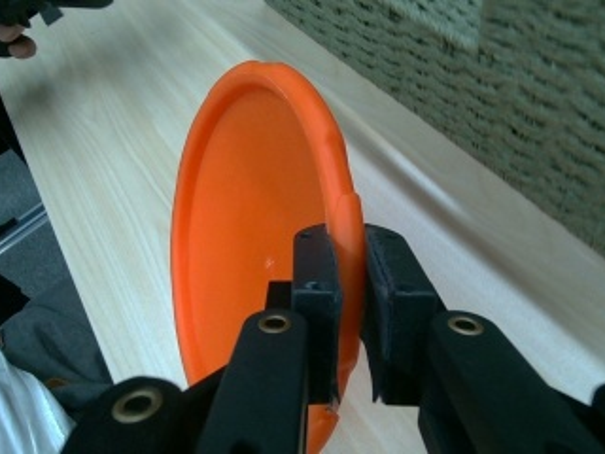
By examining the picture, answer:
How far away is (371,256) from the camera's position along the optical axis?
0.292 ft

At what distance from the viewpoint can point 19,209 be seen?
1.38 meters

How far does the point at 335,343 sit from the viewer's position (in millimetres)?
76

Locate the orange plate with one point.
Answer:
(235,209)

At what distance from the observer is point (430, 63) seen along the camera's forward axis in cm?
22.1

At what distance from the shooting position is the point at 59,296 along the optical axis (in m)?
0.40

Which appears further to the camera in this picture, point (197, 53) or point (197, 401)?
point (197, 53)

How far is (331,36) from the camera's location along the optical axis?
29.6cm

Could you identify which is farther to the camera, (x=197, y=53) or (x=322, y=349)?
(x=197, y=53)

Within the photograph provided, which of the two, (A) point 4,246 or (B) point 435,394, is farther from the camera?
(A) point 4,246

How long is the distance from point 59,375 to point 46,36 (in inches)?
14.03

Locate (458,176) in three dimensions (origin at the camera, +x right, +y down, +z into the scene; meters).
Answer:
(0.092, -0.029, 0.240)

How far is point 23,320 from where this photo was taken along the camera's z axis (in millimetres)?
394

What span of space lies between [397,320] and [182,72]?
34.0 centimetres

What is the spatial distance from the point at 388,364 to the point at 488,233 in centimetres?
17.0

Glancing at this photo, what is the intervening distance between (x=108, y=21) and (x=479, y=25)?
1.290ft

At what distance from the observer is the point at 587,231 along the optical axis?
198mm

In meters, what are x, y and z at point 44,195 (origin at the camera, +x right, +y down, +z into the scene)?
(-0.211, -0.026, 0.334)
